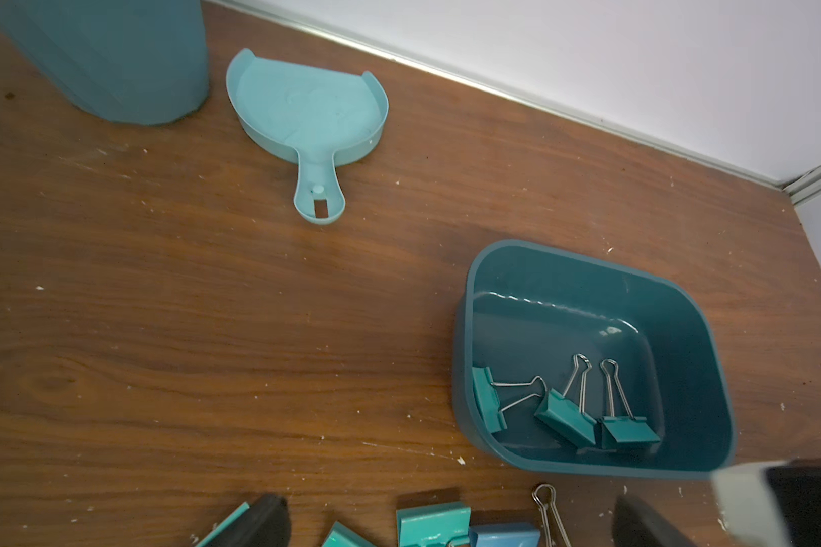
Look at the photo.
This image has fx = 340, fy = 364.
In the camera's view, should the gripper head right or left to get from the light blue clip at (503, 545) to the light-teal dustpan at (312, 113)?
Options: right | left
left
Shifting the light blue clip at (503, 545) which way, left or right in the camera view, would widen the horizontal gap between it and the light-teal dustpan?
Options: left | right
right
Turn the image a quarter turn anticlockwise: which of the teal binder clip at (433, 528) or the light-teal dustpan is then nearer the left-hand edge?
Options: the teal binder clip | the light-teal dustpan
the light-teal dustpan
